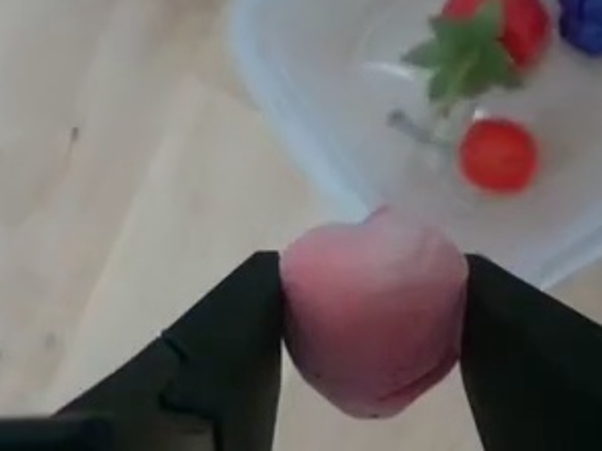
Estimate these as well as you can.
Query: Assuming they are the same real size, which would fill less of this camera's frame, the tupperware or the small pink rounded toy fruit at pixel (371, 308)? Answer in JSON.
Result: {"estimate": "the tupperware"}
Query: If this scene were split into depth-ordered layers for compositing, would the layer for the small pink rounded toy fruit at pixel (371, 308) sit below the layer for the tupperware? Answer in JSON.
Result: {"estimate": "no"}
